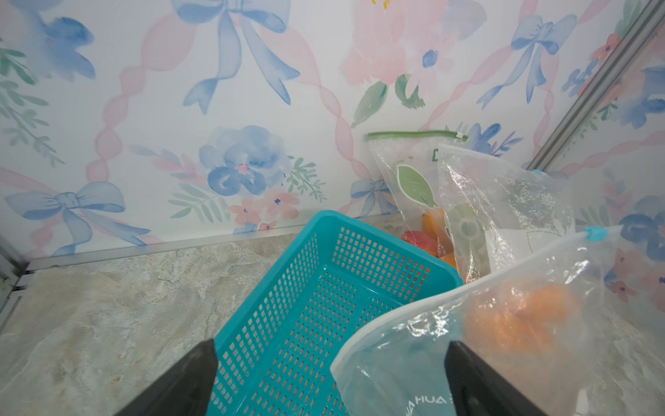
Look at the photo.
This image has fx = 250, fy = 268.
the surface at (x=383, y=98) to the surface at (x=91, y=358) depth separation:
12.7 cm
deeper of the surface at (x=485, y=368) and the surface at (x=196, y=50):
the surface at (x=196, y=50)
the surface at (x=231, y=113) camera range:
38.8 cm
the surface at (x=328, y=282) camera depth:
46.1 cm
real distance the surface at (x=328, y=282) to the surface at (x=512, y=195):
34.6 cm
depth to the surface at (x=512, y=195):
41.0 cm
